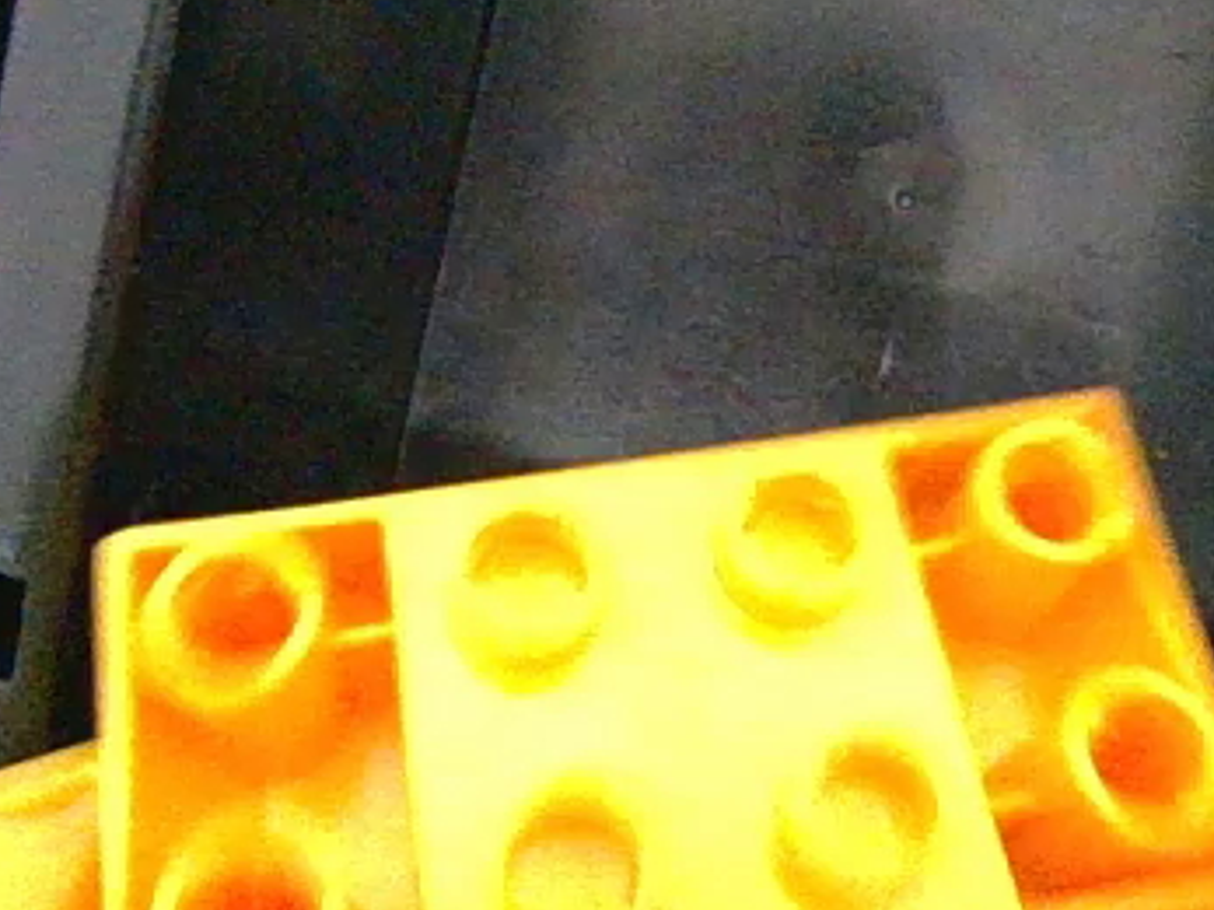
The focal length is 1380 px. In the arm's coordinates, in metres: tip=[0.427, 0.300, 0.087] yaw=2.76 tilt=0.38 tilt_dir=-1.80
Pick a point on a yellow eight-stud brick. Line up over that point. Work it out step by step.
Yellow eight-stud brick: at (666, 782)
Spot straight below the gripper: (705, 796)
Gap right in the picture ≈ 0.000 m
Gap up in the picture ≈ 0.012 m
Picture right, in the arm's axes = (cos(yaw), sin(yaw)) = (cos(2.76), sin(2.76)) = (-0.928, 0.372)
Picture up, in the arm's axes = (-sin(yaw), cos(yaw)) = (-0.372, -0.928)
Move = gap right × picture right + gap up × picture up = 0.000 × (-0.928, 0.372) + 0.012 × (-0.372, -0.928) = (-0.004, -0.011) m
New position = tip + move = (0.427, 0.300) + (-0.004, -0.011) = (0.423, 0.289) m
Distance to move = √((-0.004)² + (-0.011)²) = 0.012 m
Lined up before the move (within 0.02 m)? 0.012 < 0.02, so yes
